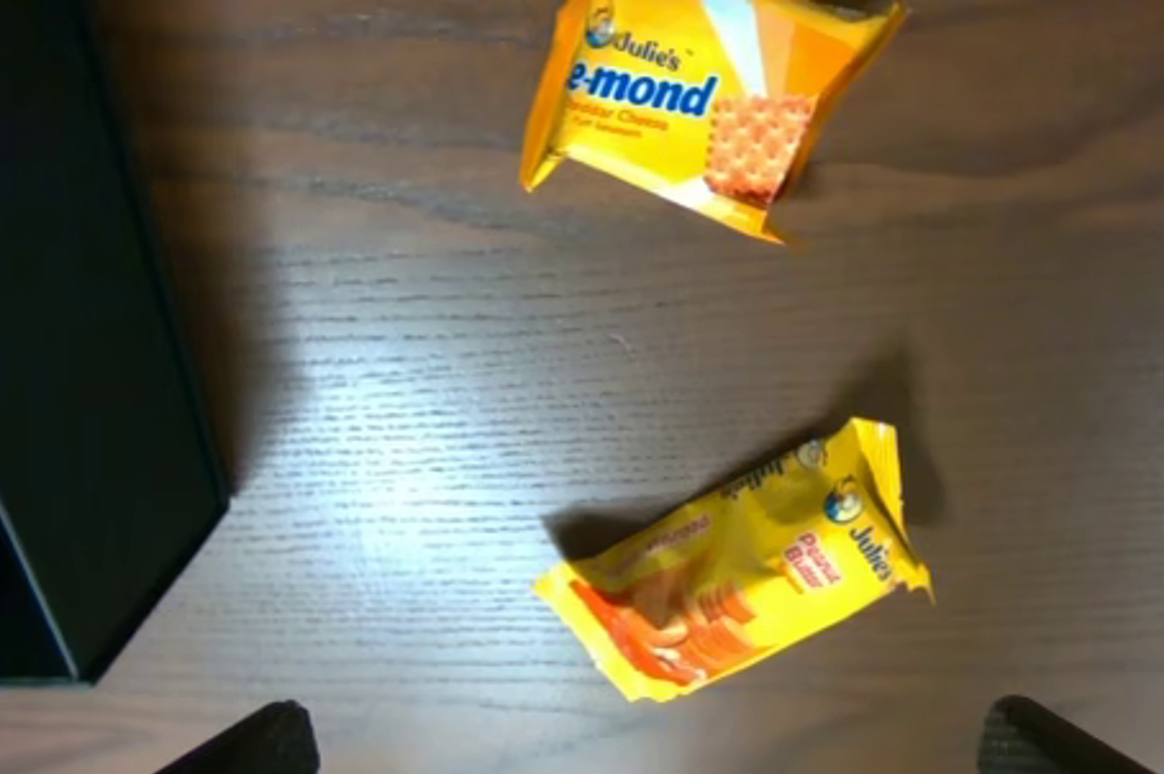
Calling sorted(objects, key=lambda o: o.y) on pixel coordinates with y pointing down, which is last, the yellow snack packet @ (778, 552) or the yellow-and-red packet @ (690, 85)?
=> The yellow snack packet.
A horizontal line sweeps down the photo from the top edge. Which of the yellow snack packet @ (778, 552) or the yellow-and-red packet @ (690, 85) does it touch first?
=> The yellow-and-red packet.
